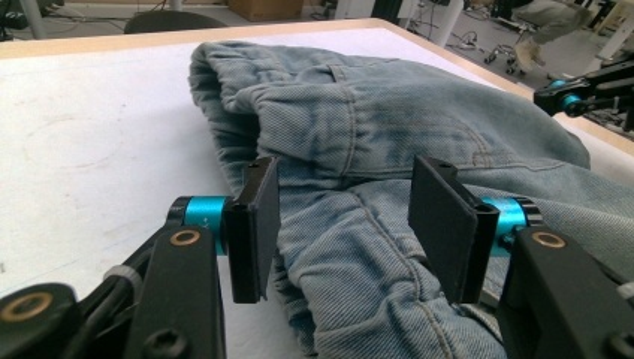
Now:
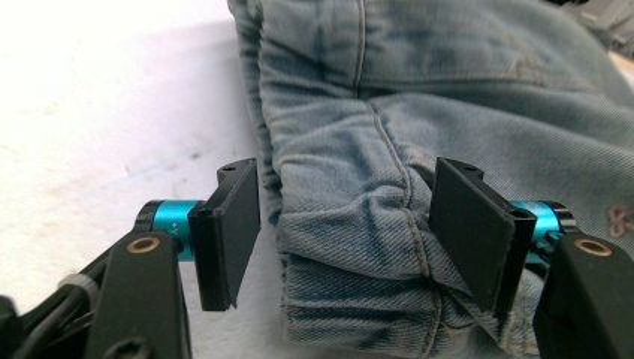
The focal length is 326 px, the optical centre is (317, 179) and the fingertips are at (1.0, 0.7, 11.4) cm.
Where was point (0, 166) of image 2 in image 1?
[65, 211]
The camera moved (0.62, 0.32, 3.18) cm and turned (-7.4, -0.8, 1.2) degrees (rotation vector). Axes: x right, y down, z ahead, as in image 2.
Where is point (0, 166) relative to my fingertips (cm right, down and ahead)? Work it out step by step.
Same point in image 1: (65, 211)
Lens distortion: small
With the camera's turn undone = (65, 211) rotated by (7.4, 0.8, -1.2) degrees = (74, 174)
Disparity in x = 74 - 0 = 74 px
Pixels from centre = 74 - 317 = -243 px
Depth = (focal length × move right - pixels from centre × move ahead) / disparity = (326 × 0.62 - (-243) × 3.18) / 74 = (202.12 - (-772.74)) / 74 = 974.86 / 74 = 13.2 cm
Right of the camera = (x - centre x) × depth / focal length = (0 - 317) × 13.2 / 326 = -12.8 cm
Down from the camera = (y - centre y) × depth / focal length = (166 - 179) × 13.2 / 326 = -0.5 cm
Offset = (right, down, depth) - fingertips = (-12.8, -0.5, 13.2) - (1.0, 0.7, 11.4) = (-13.8, -1.2, 1.8) cm
Would the fingertips close on that exact spot? no
